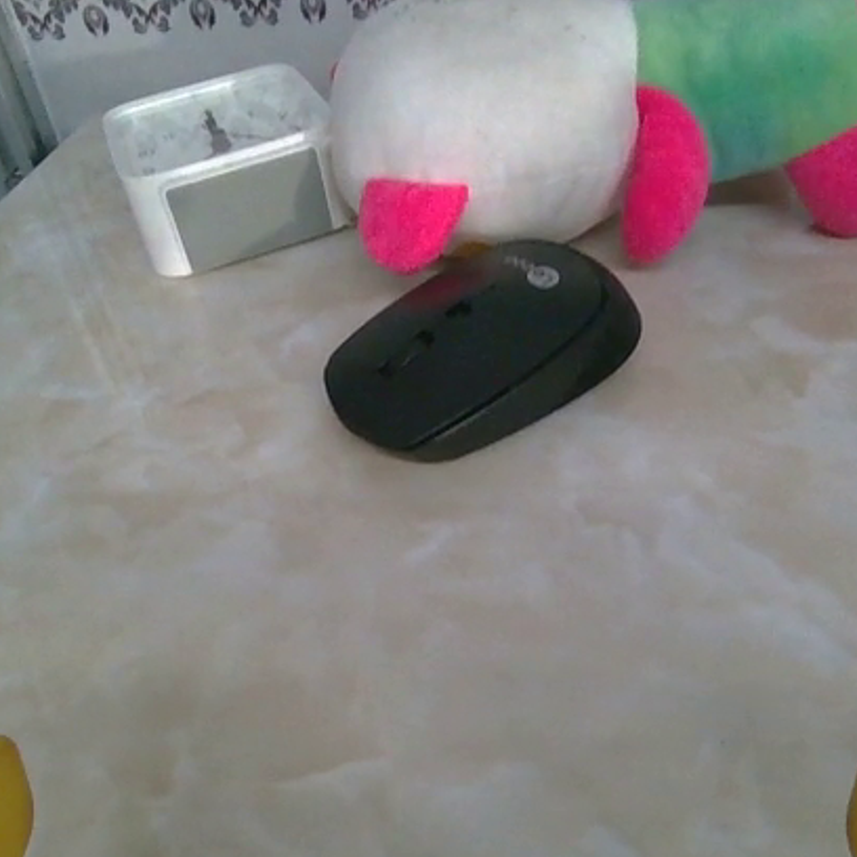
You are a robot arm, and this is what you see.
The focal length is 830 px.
Is the black computer mouse at pixel (486, 349) within 3.5 cm of the gripper's line of approach? Write 1 for yes and 0 for no.
1
Camera-to-black computer mouse at pixel (486, 349) range (centimeters)? Leave out the unit.
22.4
